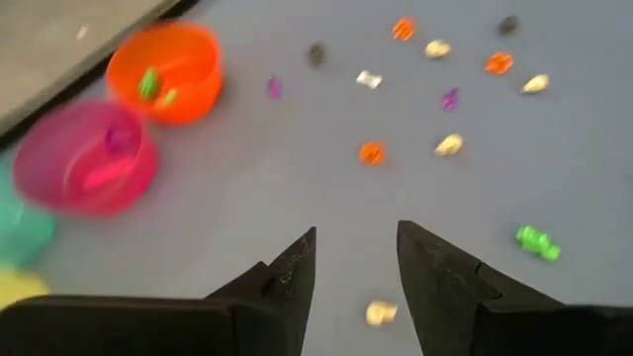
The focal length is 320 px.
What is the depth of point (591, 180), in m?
0.295
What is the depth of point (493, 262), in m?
0.269
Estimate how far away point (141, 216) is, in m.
0.306
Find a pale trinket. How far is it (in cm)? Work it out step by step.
Location: (381, 313)
Opposite edges: (366, 312), (396, 312)
Apparent size = 396 − 366 = 30 px
Physical size ≈ 2.3 cm
Distance = focal length × physical size ÷ apparent size = 320 × 2.3 ÷ 30 = 24.5 cm
